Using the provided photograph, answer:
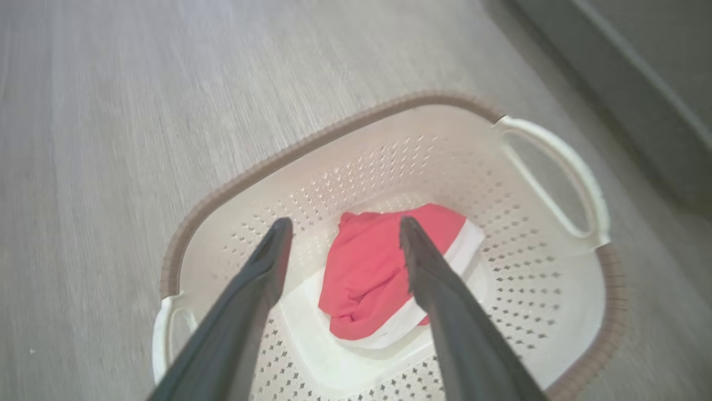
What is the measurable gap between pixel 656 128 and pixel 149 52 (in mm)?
746

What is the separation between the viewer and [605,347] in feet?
0.516

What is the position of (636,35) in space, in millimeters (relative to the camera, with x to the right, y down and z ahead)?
(273, -151, 243)

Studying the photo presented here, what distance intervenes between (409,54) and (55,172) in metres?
0.604

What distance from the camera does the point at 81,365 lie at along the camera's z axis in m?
0.320

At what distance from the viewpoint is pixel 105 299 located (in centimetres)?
34.5

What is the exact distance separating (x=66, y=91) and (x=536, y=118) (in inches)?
31.47

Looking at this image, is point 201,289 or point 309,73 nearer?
point 201,289

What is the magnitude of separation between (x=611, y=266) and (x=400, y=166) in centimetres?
18.1

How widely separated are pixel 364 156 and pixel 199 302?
0.603ft

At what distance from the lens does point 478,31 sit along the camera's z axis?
0.462 meters

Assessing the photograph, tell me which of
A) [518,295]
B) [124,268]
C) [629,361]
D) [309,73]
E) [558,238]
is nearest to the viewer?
[558,238]

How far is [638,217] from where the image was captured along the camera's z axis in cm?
34.4

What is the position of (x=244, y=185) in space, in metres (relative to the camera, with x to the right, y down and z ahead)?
(-0.084, -0.005, 0.208)

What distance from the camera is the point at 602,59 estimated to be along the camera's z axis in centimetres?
28.1

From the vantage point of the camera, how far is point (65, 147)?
0.425 meters

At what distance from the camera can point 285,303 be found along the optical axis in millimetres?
321

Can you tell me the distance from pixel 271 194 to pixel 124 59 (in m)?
0.498

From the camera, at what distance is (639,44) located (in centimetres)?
24.3

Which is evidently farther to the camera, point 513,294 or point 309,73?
point 309,73

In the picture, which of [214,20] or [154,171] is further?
[214,20]

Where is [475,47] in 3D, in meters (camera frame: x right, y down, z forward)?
(0.205, -0.245, 0.451)

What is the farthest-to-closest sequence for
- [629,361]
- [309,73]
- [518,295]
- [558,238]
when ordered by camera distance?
[309,73] → [629,361] → [518,295] → [558,238]
